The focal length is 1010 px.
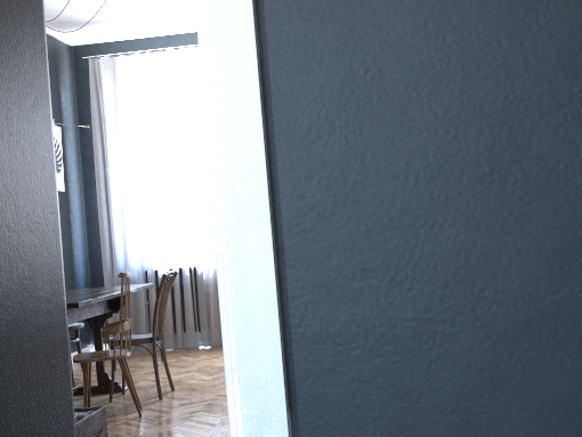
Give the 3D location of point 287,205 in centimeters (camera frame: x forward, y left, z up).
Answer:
(165, 1, 2)

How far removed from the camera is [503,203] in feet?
5.27

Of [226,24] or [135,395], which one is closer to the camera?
[226,24]

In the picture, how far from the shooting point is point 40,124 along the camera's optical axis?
376cm

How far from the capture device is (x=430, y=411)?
162 cm

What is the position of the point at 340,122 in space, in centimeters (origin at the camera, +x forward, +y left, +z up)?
(164, -8, 16)

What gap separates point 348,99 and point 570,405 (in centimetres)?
59

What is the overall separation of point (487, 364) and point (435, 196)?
0.90ft

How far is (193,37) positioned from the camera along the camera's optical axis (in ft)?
31.1

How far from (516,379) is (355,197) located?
0.38 m

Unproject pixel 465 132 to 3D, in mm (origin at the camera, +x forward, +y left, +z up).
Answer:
(1612, -276, 136)

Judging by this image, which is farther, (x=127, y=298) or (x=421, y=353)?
(x=127, y=298)

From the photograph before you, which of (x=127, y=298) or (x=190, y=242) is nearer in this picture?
(x=127, y=298)

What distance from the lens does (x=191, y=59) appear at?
30.4 feet

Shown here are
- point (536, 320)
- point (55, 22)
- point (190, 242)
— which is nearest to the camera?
point (536, 320)

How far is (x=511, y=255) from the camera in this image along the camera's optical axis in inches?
63.1

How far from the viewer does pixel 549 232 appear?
5.24ft

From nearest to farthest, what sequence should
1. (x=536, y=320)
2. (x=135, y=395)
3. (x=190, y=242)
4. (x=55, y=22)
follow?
1. (x=536, y=320)
2. (x=135, y=395)
3. (x=55, y=22)
4. (x=190, y=242)

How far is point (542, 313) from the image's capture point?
1598 mm

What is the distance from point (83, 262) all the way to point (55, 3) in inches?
101

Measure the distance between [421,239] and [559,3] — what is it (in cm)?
43

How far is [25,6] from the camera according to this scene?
370 centimetres

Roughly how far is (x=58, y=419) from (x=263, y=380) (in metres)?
2.29
